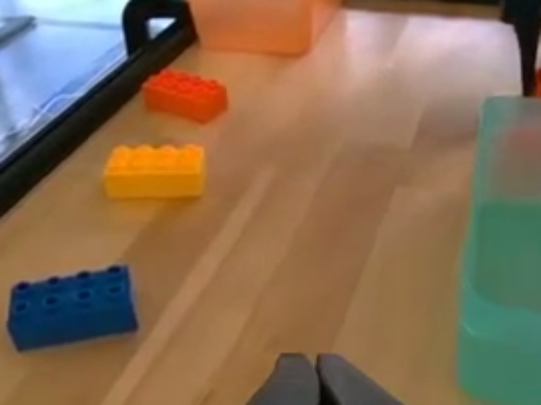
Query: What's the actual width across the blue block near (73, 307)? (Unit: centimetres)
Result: My estimate is 3.5 centimetres.
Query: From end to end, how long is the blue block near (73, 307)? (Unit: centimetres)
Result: Looks like 6.3 centimetres.
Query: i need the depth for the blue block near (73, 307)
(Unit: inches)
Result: The camera is 13.2 inches from the blue block near (73, 307).
